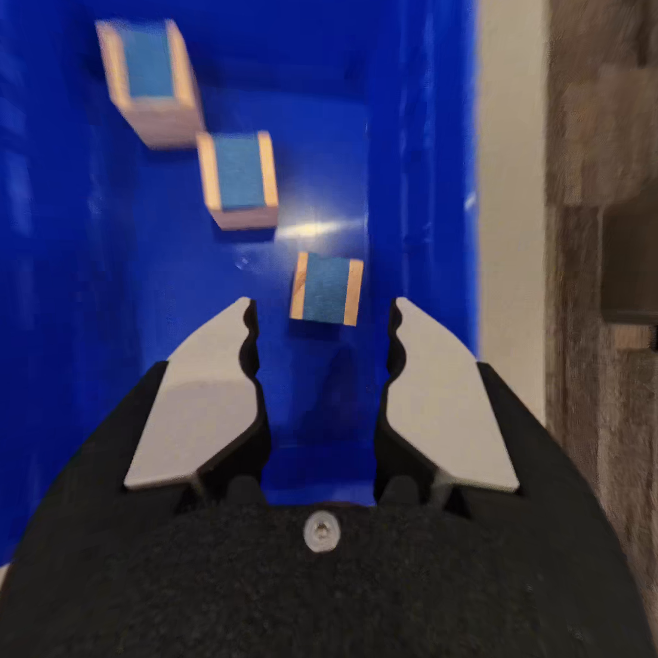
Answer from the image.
Next, the distance between the point at (368, 333) and the point at (105, 472). [cm] Roughly is fine. -> 18
please estimate depth for the point at (296, 292)
[cm] Roughly is fine. -> 17
Can you measure the point at (537, 559) to the point at (611, 52) (cm)? Roughly is fine. -> 170
What's the distance from my viewpoint to the point at (368, 333) (cm)? Roughly is fine. -> 22
From the viewpoint of this shot, is the point at (402, 280) under 8 cm away? Reply YES or NO. -> NO
Estimate how far from the lens the point at (537, 559) is. [cm] Roughly is fine. -> 5
So which is further, the point at (611, 52) or the point at (105, 472)? -> point at (611, 52)
How far from the point at (402, 280) is the point at (339, 545) (cm)? Roughly is fine. -> 15
